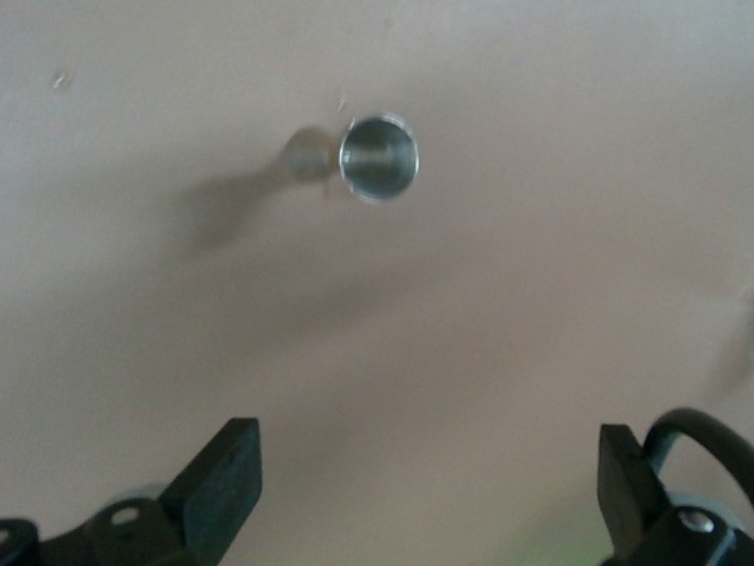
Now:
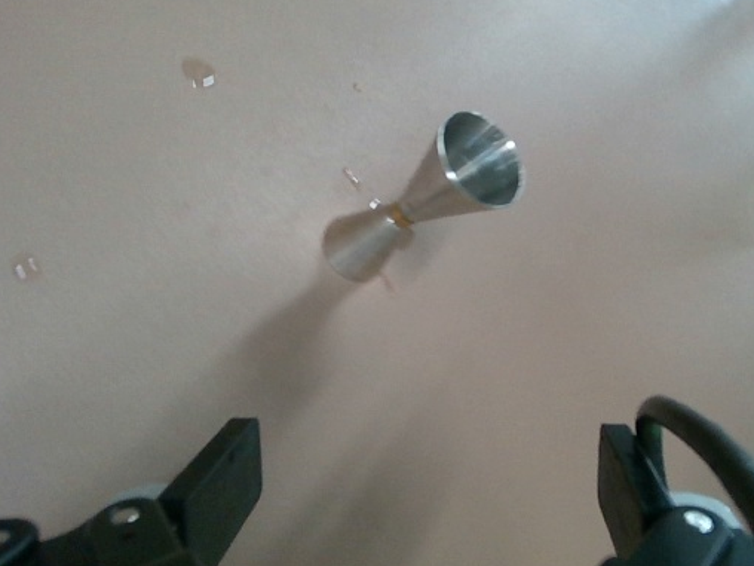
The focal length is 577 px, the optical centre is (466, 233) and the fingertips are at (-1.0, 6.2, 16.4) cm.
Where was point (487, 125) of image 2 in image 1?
[399, 132]
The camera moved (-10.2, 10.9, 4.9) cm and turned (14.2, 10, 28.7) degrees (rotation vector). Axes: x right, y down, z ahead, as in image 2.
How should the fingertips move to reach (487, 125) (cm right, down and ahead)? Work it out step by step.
In image 1: (399, 132)
Lens distortion: small
With the camera's turn undone = (399, 132) rotated by (-14.2, -10, -28.7) degrees = (292, 341)
Parallax in y = 341 - 125 = 216 px
Pixels from centre = 341 - 233 = 108 px
Depth = (focal length · move down - pixels from centre · move ahead) / parallax = (577 · 10.9 - 108 · 4.9) / 216 = (6289.3 - 529.2) / 216 = 5760.1 / 216 = 26.7 cm
Right of the camera = (x - centre x) · depth / focal length = (487 - 466) · 26.7 / 577 = 1.0 cm
Down from the camera = (y - centre y) · depth / focal length = (125 - 233) · 26.7 / 577 = -5.0 cm
Offset = (right, down, depth) - fingertips = (1.0, -5.0, 26.7) - (-1.0, 6.2, 16.4) = (2.0, -11.2, 10.3) cm
If I closed now, would that point be between the fingertips? no
